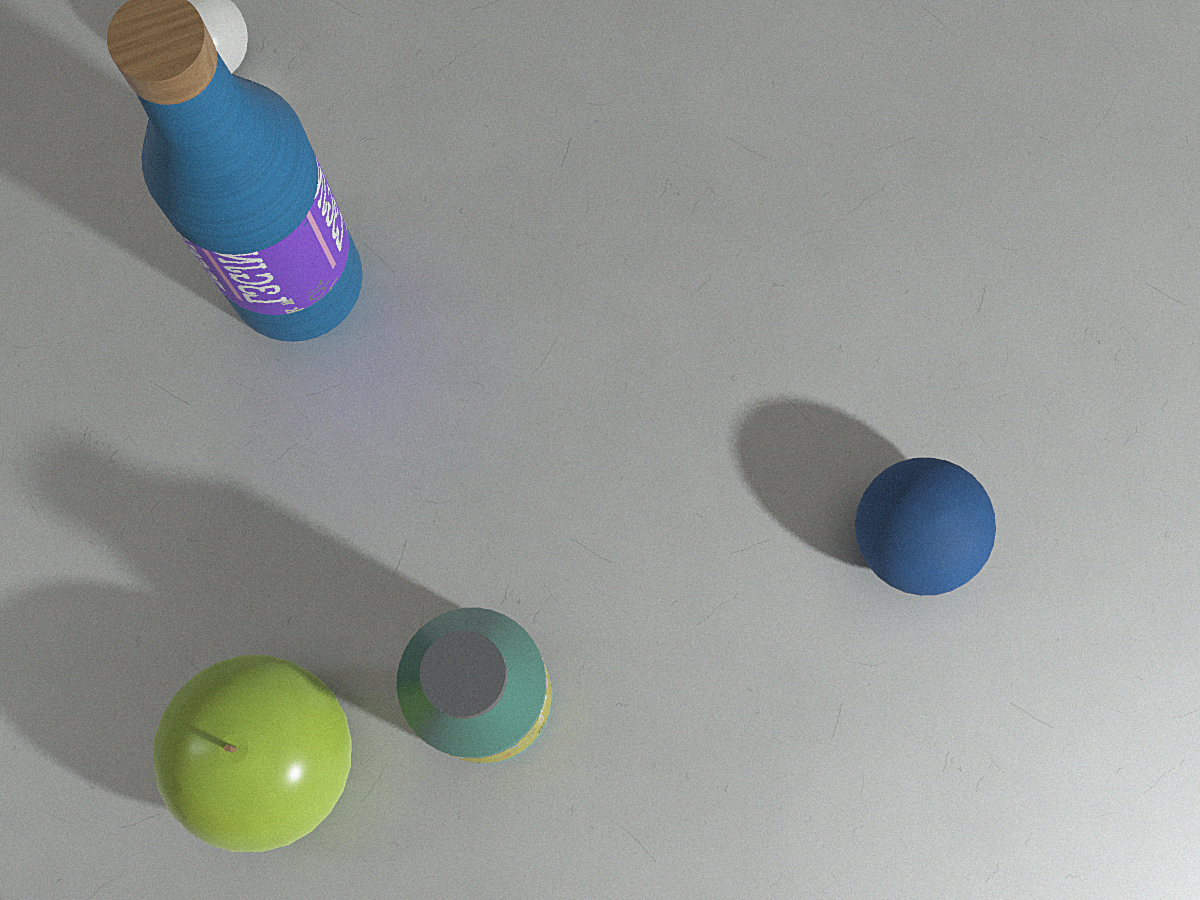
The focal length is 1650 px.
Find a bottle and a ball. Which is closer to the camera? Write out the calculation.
Bottle: at (236, 176), depth ≈ 56.9 cm
Ball: at (925, 526), depth ≈ 65.0 cm
Compare the depths: 56.9 < 65.0
Closer to the camera: bottle
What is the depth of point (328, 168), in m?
0.743
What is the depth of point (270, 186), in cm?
58.3
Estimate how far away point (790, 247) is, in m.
0.734
